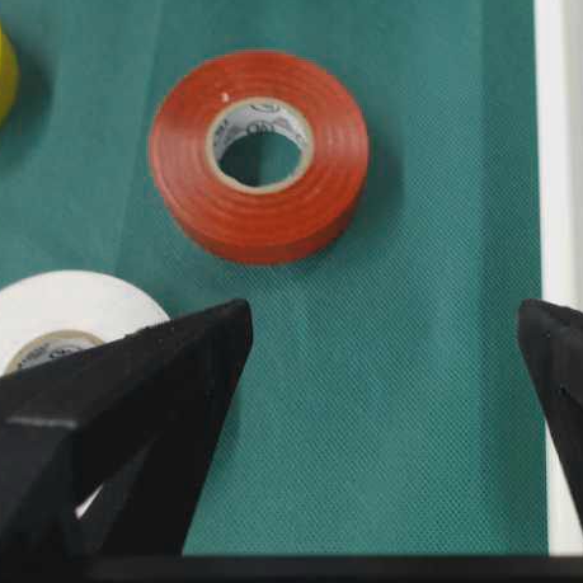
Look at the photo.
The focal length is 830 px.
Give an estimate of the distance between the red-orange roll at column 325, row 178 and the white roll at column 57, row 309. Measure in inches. 3.7 in.
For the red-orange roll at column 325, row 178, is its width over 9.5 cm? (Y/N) N.
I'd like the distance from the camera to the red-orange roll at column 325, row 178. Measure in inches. 10.9 in.
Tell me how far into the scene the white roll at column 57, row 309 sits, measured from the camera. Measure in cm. 25.5 cm.
